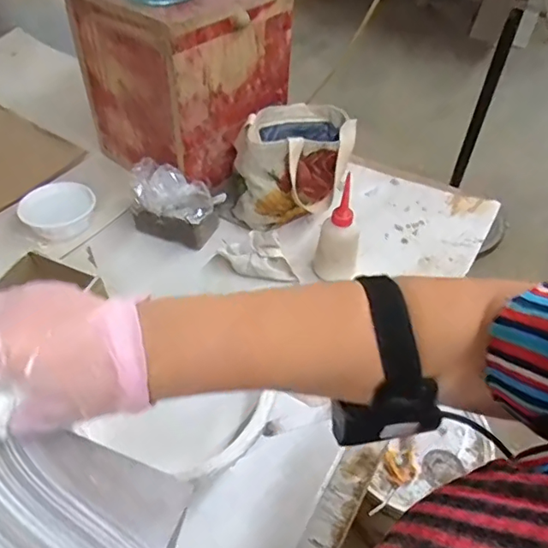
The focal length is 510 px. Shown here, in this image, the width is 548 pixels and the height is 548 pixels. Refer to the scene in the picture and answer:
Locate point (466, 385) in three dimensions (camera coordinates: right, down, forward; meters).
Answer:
(0.109, 0.063, 0.290)

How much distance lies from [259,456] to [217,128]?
20.02 inches

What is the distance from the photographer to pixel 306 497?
1.878 feet

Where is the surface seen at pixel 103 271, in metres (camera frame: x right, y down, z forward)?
(-0.263, -0.005, 0.788)

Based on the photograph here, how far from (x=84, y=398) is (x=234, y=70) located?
64.9 centimetres

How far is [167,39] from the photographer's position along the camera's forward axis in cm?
67.3

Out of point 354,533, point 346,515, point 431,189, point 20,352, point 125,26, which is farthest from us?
point 354,533

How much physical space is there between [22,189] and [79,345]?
2.428ft

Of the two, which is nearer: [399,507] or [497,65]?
[399,507]

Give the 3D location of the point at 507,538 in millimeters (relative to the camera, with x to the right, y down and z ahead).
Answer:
(88, 100, 194)

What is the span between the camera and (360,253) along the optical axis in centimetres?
86.9

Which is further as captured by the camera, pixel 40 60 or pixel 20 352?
pixel 40 60

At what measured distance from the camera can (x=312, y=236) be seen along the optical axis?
2.783ft

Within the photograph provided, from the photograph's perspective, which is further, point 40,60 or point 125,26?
point 40,60

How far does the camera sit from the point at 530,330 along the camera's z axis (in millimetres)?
248

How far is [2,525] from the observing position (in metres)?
0.253

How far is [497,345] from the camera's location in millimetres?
265

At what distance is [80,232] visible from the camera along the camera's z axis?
2.683 feet

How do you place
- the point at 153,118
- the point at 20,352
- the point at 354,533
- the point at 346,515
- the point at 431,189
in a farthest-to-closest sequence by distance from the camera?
the point at 354,533 > the point at 431,189 > the point at 153,118 > the point at 346,515 > the point at 20,352

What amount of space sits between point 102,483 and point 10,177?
2.564 ft

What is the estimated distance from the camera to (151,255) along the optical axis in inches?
31.98

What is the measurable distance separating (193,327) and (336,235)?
18.44 inches
